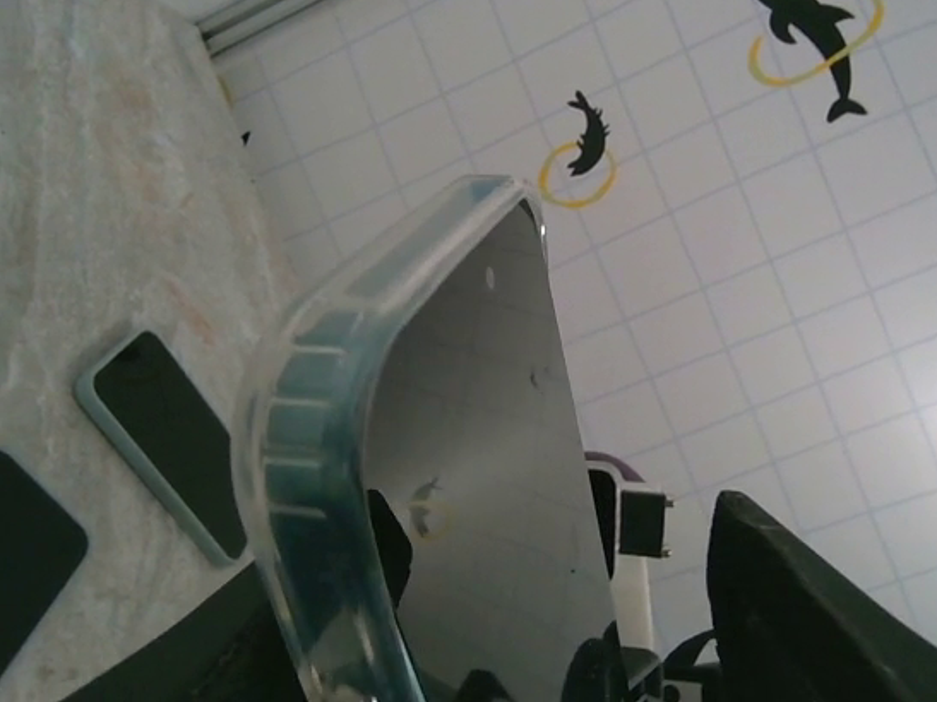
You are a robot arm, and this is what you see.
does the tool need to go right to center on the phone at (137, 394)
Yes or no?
No
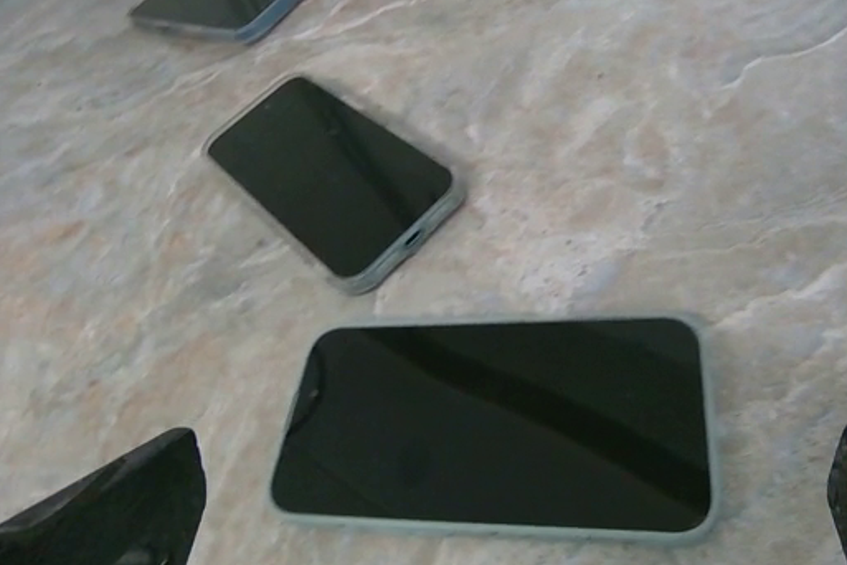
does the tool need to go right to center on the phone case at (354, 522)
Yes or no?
No
